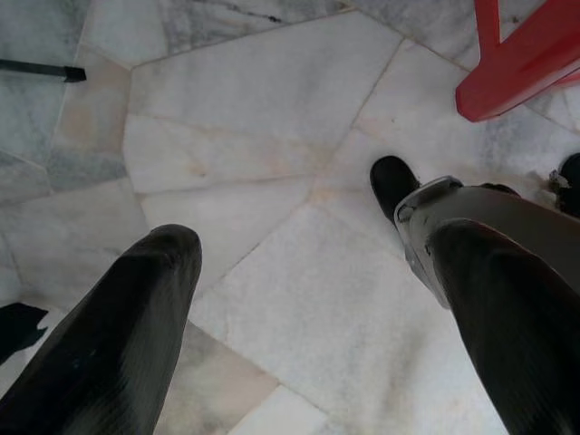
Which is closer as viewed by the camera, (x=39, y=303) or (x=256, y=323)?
(x=256, y=323)

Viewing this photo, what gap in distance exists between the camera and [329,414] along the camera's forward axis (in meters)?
0.678

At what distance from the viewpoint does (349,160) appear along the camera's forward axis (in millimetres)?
627

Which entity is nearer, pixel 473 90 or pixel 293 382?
pixel 473 90

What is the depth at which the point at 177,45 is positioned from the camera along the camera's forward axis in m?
0.642

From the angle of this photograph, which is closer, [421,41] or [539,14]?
[539,14]

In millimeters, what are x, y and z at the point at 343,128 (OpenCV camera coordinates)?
(83, -150, 623)

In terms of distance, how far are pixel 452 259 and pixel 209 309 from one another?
0.649 meters

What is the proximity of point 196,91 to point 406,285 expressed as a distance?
50.2 cm

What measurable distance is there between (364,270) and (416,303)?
105mm

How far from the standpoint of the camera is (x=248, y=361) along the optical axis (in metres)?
0.686

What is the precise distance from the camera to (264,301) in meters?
0.670

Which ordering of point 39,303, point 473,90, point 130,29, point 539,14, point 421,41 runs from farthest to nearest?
point 39,303 → point 130,29 → point 421,41 → point 473,90 → point 539,14

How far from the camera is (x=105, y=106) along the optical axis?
0.678m

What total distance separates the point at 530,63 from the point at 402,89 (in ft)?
0.774

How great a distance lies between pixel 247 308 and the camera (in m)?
0.676

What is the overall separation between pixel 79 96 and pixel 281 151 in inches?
15.75

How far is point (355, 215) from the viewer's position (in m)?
0.633

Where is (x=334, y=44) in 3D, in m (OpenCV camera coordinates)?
(0.067, -0.286, 0.607)

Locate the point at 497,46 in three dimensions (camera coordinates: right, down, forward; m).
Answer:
(0.243, -0.203, 0.434)

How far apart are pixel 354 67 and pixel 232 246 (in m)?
0.375

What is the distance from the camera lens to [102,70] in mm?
667

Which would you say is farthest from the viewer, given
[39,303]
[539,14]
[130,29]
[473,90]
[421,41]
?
[39,303]
